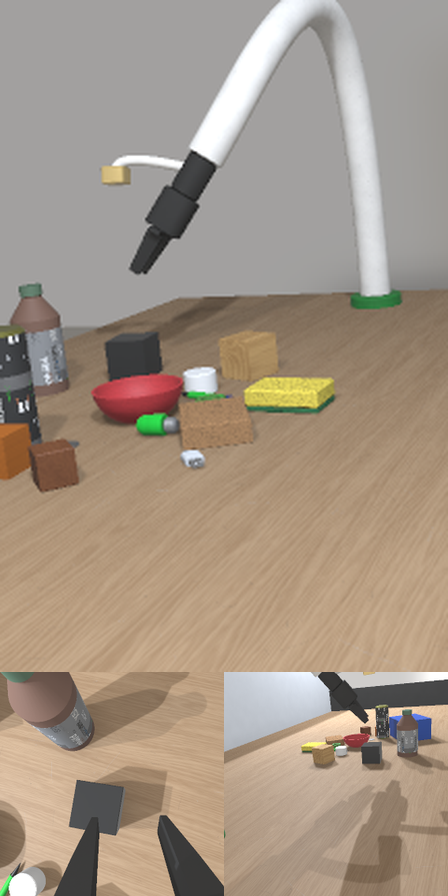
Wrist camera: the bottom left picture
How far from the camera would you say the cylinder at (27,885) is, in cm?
23.5 centimeters
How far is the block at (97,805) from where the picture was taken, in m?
0.205 meters
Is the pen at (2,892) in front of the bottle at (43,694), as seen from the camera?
no
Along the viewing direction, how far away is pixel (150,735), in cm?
26.3 centimeters
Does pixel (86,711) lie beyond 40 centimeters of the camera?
no
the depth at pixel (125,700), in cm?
27.3 centimeters
